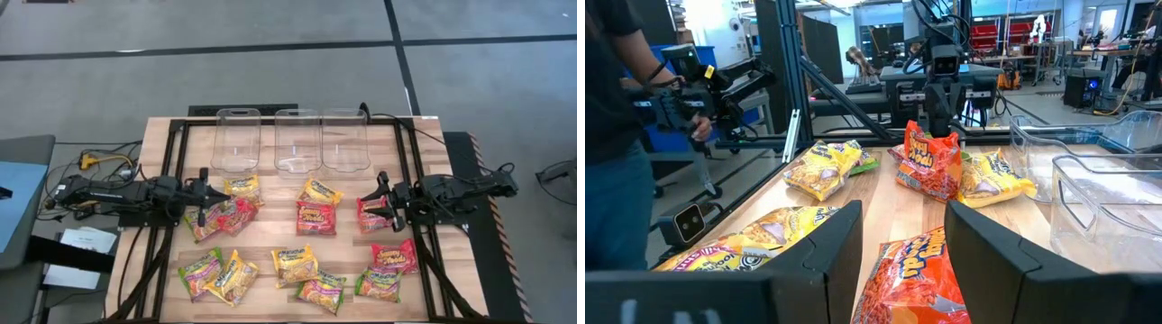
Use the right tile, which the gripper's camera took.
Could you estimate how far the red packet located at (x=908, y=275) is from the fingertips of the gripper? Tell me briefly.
The distance separating the red packet located at (x=908, y=275) from the fingertips is 0.160m.
